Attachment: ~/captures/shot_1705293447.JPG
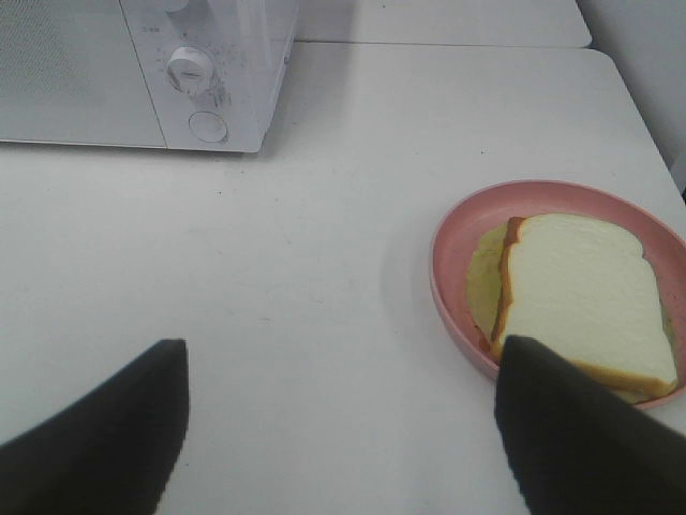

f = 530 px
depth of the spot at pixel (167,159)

54.4 cm, roughly.

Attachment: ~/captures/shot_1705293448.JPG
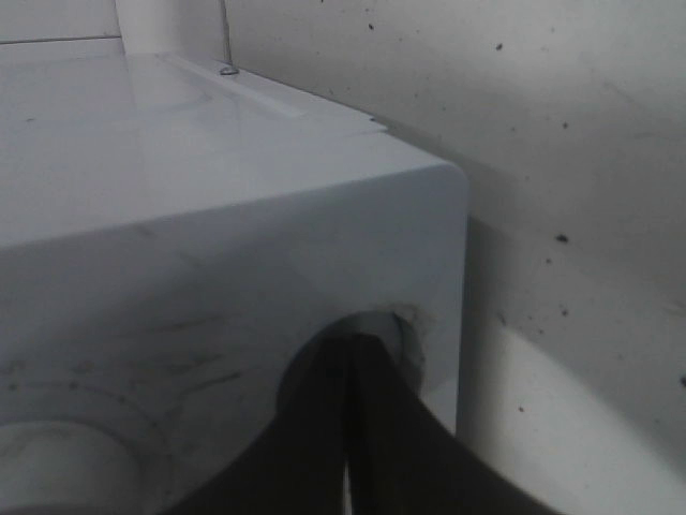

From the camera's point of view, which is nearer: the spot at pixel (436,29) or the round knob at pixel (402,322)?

Closer: the round knob at pixel (402,322)

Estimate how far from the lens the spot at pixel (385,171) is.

Depth: 10.5 cm.

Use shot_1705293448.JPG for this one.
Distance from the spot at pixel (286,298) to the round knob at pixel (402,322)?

About 2.9 cm, straight-line.

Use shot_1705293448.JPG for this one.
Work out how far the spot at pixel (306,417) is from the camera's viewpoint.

Maybe 8.3 cm.

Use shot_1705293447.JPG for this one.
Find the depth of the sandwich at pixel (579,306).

36.2 cm, roughly.

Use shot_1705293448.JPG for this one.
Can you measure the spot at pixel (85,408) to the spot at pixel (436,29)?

roughly 11.7 cm

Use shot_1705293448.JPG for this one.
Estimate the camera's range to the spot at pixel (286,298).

Looks like 10.0 cm.

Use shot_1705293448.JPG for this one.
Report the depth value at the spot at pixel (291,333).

It's roughly 10.3 cm from the lens.

